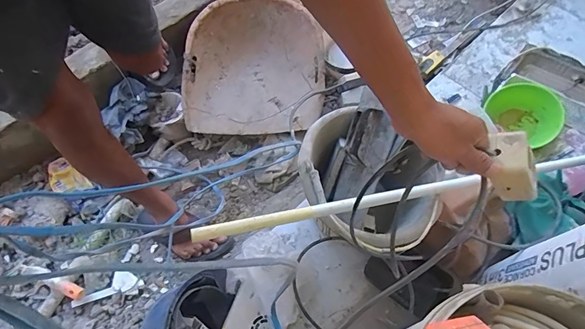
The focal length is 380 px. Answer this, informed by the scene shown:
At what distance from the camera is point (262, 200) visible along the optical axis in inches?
40.77

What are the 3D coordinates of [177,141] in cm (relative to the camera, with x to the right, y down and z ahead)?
(-35.5, -7.0, 114.7)

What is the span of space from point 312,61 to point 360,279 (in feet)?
2.16

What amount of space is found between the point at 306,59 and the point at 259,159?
35.3 cm

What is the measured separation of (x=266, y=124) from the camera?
3.577 ft

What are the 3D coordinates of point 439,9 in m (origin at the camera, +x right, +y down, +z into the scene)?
(0.511, -0.543, 1.345)

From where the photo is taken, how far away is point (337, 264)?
2.842ft

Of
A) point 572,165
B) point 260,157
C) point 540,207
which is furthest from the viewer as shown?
point 260,157

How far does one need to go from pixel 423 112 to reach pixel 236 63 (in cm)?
91.3

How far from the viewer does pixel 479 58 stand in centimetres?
119.4

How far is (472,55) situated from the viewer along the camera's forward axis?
119.0cm

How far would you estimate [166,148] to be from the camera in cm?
113.1

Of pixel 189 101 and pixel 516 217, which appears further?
pixel 189 101

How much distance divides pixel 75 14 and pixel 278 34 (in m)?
0.72

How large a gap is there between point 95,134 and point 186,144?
0.51m

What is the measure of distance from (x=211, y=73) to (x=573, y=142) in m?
1.00

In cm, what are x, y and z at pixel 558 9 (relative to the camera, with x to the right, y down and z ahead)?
(87.2, -51.1, 128.3)

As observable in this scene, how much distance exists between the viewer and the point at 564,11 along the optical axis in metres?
1.29

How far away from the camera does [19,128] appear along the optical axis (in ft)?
3.26

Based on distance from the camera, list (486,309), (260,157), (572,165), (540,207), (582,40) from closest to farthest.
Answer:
(486,309), (540,207), (572,165), (260,157), (582,40)

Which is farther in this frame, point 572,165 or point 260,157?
point 260,157

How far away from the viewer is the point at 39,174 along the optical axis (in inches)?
42.81

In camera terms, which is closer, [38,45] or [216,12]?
[38,45]
